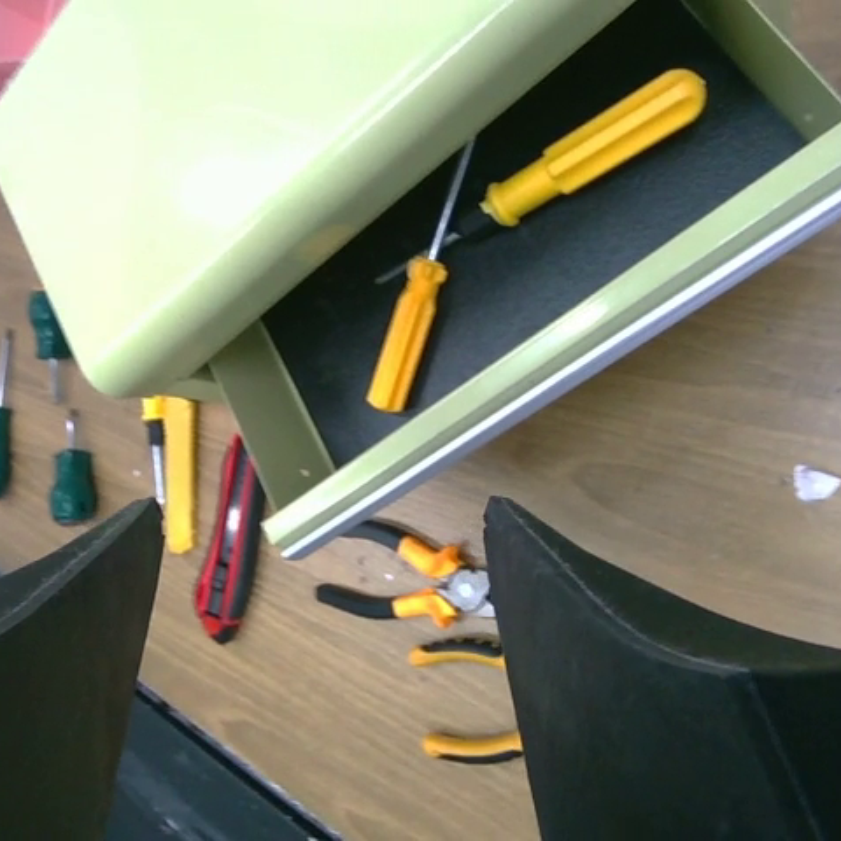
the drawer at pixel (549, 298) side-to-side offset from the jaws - right by 0.088 m
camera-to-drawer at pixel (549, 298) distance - 0.279 m
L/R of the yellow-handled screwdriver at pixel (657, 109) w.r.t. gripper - right
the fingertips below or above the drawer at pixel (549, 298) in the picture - below
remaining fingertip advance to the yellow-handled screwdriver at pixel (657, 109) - 0.158 m
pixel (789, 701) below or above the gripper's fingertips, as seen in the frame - below
